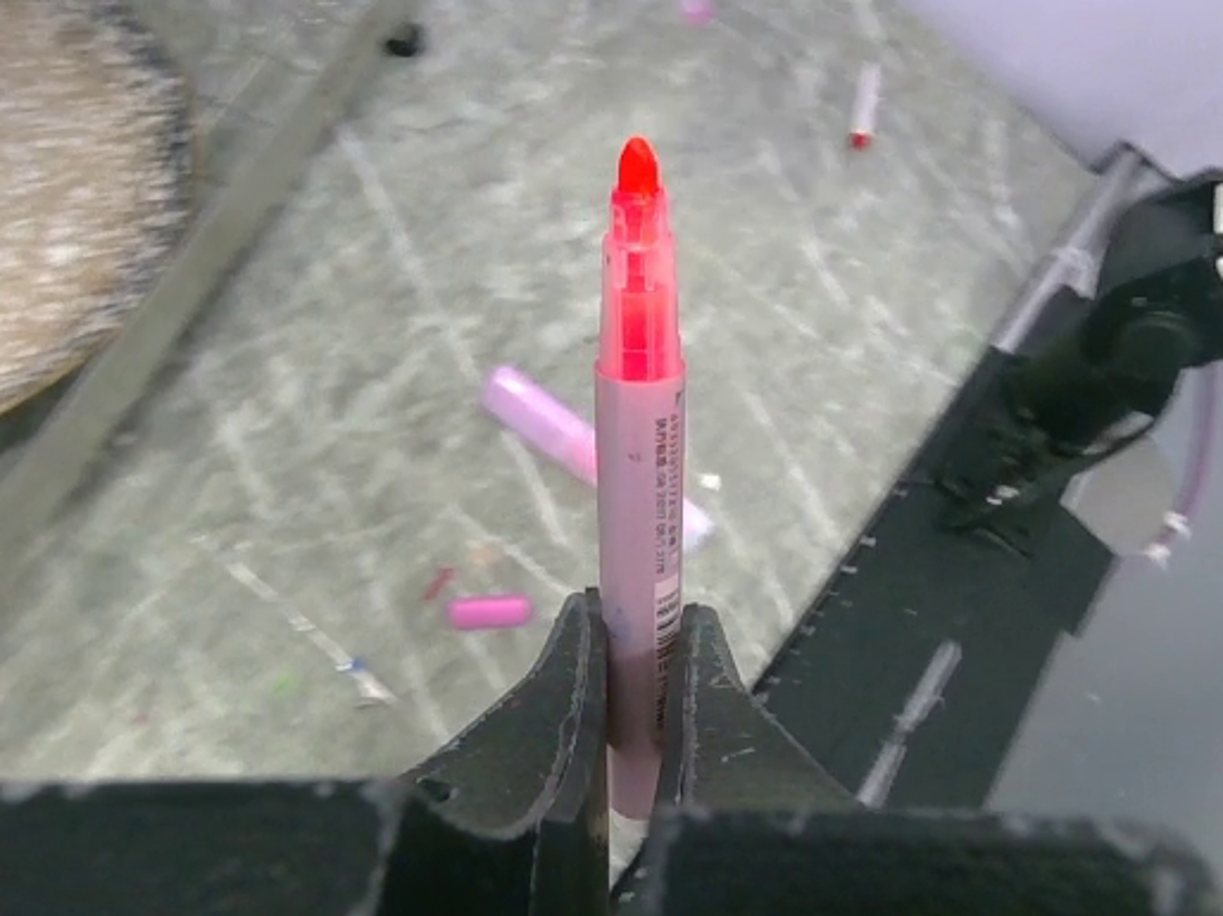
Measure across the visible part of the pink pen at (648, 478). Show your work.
Real span ≈ 1.0 cm
Edges: (598, 478), (681, 478)
Span in pixels = 681 - 598 = 83 px
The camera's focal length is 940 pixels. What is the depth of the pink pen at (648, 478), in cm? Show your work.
Depth = focal length × real span / span in pixels = 940 × 1.0 / 83 = 11.3 cm
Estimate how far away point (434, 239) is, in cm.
44.3
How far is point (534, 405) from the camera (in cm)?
40.4
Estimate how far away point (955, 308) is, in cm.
55.9
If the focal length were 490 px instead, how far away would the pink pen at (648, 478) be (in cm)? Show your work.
Depth = focal length × real span / span in pixels = 490 × 1.0 / 83 = 5.9 cm
